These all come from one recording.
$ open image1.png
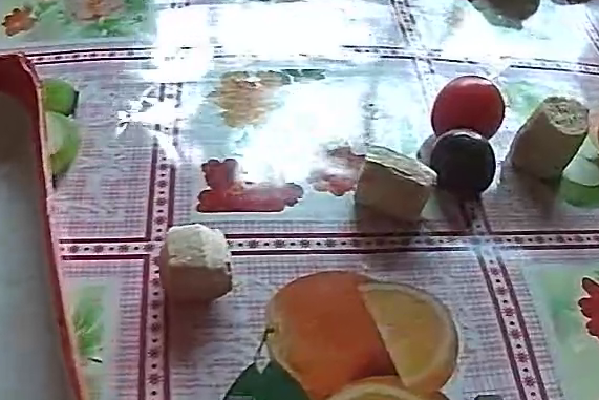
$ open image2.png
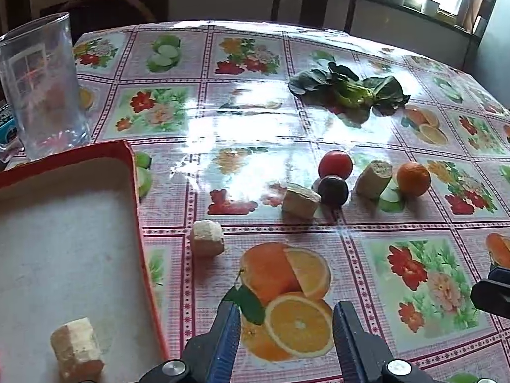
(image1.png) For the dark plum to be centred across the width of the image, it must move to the left.
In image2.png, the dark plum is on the right.
